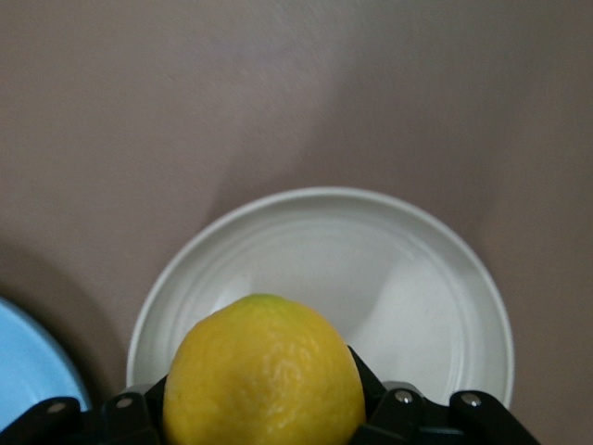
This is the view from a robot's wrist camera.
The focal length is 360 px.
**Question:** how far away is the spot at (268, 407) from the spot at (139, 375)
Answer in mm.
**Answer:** 108 millimetres.

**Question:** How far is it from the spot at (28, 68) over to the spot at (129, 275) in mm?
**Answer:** 106 millimetres.

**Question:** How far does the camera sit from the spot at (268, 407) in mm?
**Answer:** 91 millimetres.

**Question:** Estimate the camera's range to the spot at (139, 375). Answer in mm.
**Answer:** 170 millimetres.

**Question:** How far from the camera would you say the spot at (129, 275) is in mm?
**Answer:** 176 millimetres.

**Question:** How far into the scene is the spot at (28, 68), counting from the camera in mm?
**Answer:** 163 millimetres.

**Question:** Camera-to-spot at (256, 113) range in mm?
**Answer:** 173 millimetres.

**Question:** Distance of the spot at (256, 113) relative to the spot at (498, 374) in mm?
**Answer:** 183 millimetres.

